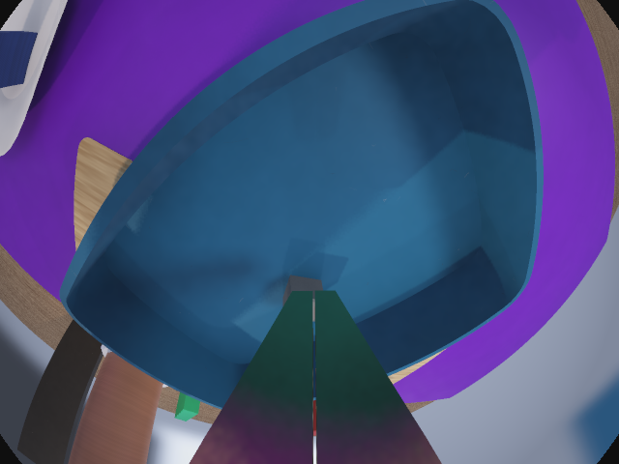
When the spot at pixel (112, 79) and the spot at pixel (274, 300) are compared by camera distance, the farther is the spot at pixel (274, 300).
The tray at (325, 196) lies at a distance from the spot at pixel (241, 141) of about 5 cm.
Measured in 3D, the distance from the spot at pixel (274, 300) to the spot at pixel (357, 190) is 8 cm.
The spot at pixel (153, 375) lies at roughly 11 cm from the camera.
